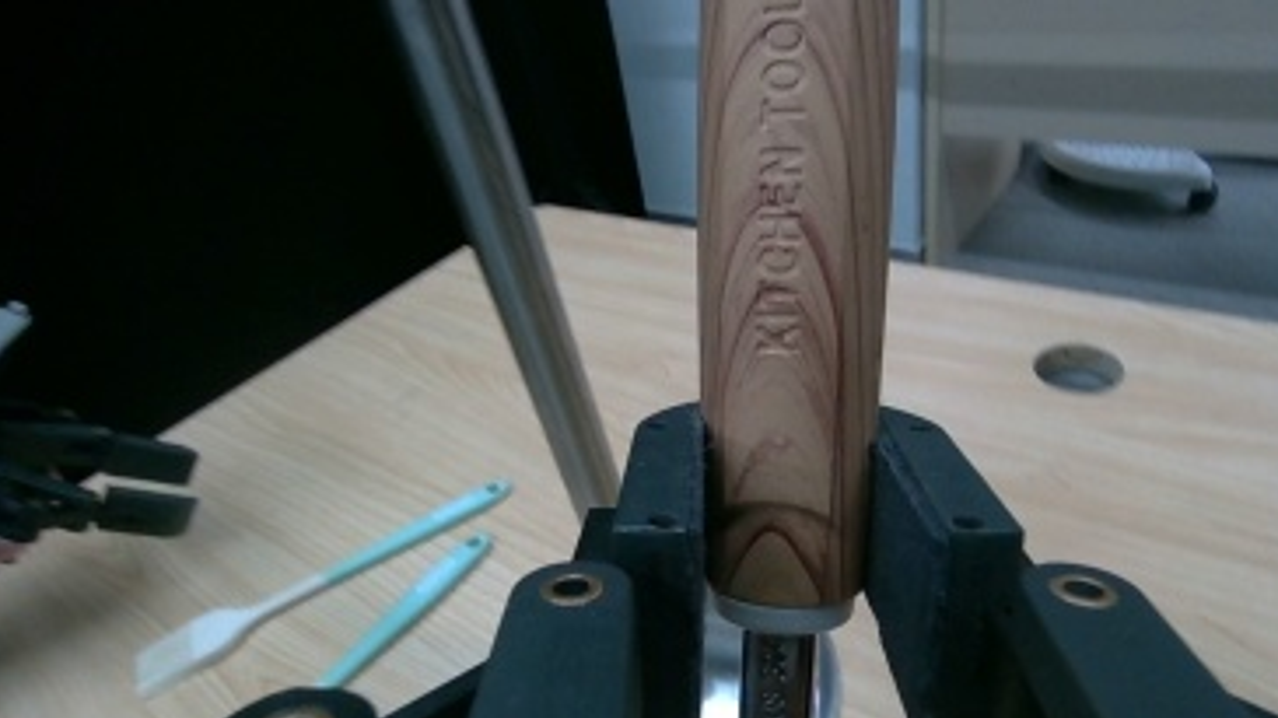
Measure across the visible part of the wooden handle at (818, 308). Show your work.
Physical span ≈ 2.2 cm
Endpoints: (702, 308), (884, 308)
Span in the image = 884 − 702 = 182 px
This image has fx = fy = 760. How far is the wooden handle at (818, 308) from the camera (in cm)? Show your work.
Distance from the camera = focal length × physical span ÷ span in the image = 760 × 2.2 ÷ 182 = 9.2 cm
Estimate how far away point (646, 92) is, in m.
1.690
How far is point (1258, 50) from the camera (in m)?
1.093
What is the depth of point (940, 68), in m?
1.371
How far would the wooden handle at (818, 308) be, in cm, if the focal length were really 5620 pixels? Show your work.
Distance from the camera = focal length × physical span ÷ span in the image = 5620 × 2.2 ÷ 182 = 67.9 cm
